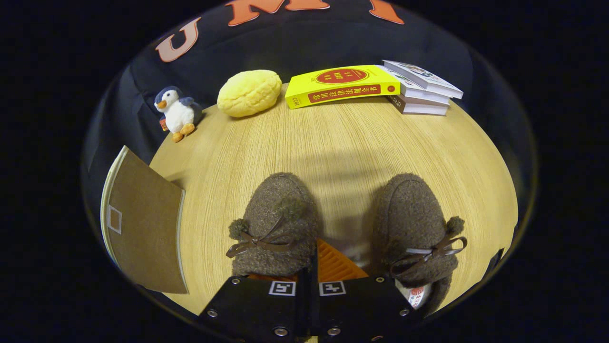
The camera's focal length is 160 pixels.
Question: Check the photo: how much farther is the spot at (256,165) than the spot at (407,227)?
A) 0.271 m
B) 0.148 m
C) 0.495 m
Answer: B) 0.148 m

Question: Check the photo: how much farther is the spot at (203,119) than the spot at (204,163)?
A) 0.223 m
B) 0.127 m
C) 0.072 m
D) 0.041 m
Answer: B) 0.127 m

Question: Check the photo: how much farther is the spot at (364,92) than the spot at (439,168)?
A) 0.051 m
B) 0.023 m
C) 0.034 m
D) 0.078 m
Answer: D) 0.078 m

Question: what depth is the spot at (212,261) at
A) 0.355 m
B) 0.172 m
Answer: B) 0.172 m

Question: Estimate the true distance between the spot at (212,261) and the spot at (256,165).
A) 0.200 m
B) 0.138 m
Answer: A) 0.200 m

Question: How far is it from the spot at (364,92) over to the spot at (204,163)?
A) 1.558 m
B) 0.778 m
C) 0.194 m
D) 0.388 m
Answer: D) 0.388 m

